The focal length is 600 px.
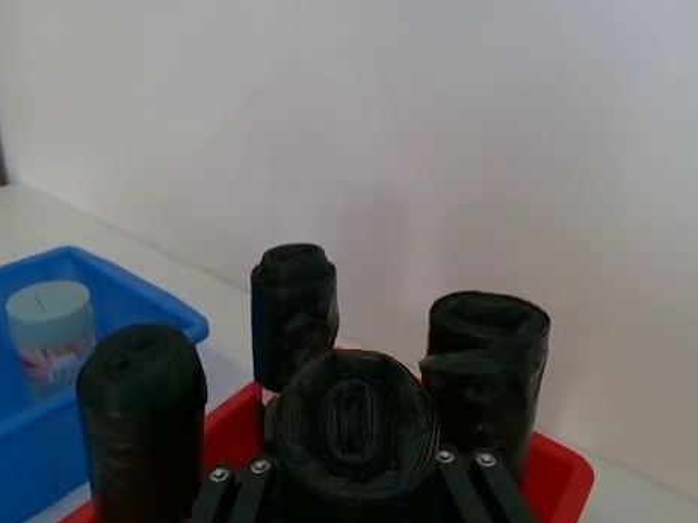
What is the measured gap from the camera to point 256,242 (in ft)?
1.76

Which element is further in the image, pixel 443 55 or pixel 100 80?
pixel 100 80

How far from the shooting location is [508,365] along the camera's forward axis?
8.80 inches

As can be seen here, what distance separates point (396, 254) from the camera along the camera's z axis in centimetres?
44.7

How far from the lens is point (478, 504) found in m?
0.14

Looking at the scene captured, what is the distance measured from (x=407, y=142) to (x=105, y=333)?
27.8 cm

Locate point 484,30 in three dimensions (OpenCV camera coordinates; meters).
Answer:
(0.080, -0.137, 0.348)

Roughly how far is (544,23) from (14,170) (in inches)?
28.04

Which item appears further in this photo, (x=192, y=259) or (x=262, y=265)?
(x=192, y=259)

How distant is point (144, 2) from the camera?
1.677 ft

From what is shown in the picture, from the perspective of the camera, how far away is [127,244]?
640 millimetres

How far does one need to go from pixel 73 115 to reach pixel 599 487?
0.61m

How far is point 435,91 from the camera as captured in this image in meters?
0.38

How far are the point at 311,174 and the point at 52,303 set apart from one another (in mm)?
209

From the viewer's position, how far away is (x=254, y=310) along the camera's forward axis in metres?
0.28

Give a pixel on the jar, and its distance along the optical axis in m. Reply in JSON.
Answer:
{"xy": [50, 334], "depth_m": 0.365}

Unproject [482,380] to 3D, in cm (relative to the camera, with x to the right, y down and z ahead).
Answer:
(5.0, 4.4, 22.5)

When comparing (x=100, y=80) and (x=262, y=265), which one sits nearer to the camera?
(x=262, y=265)
